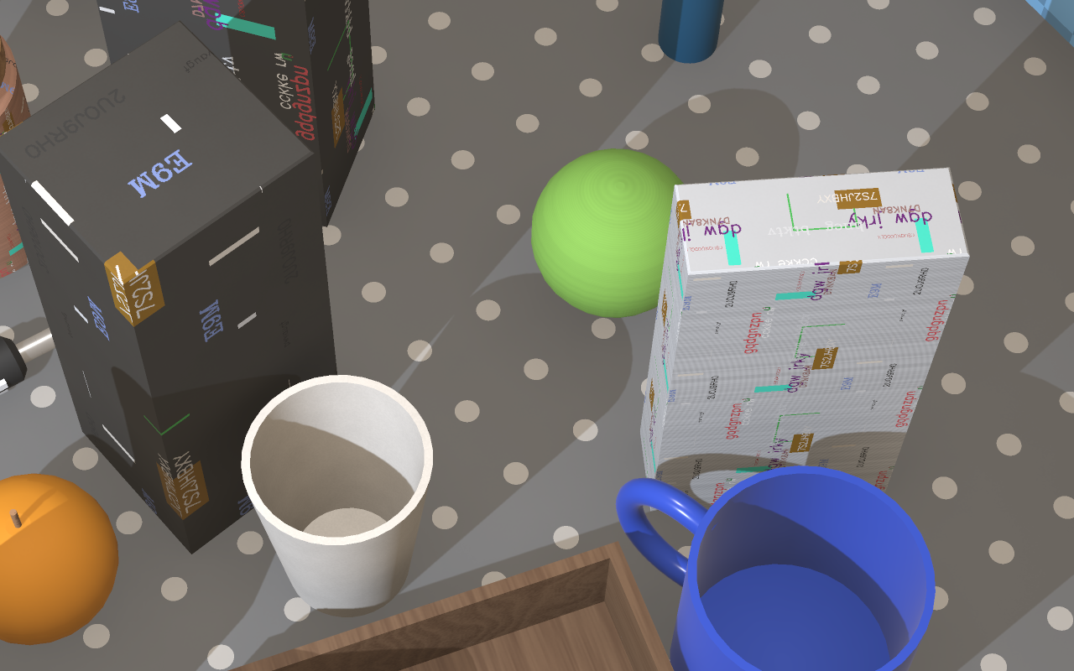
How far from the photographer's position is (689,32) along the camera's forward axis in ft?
3.128

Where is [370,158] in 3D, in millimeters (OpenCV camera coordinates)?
(-70, -75, 943)

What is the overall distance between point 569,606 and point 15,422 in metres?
0.230

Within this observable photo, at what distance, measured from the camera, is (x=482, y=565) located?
0.849 meters

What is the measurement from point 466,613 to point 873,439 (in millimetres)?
163

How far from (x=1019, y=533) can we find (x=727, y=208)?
218 millimetres

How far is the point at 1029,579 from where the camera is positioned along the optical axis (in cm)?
85.2

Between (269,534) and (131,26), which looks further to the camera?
(131,26)

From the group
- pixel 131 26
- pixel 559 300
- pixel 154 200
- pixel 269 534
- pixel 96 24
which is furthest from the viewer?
pixel 96 24

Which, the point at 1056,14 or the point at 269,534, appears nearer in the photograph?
the point at 269,534

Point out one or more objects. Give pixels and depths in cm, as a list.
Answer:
- box (797, 325): 74.8 cm
- cup (340, 487): 84.4 cm

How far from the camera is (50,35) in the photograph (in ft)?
3.184

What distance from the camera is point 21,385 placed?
0.883 meters

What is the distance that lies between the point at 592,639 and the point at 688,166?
22.0 centimetres

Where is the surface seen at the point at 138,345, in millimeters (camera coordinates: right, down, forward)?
(-127, 3, 712)

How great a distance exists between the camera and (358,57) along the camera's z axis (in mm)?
900

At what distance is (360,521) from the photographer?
853 mm

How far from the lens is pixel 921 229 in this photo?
0.724m
